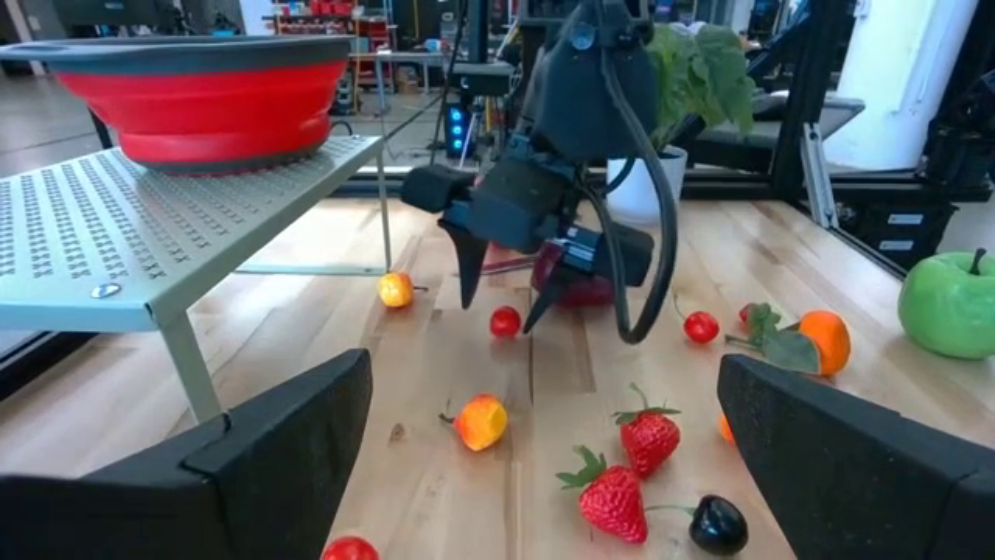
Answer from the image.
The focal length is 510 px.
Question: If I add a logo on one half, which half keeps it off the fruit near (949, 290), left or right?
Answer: left

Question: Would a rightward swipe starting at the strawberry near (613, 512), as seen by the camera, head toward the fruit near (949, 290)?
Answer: yes

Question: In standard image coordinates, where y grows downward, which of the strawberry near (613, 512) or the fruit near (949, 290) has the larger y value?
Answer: the strawberry

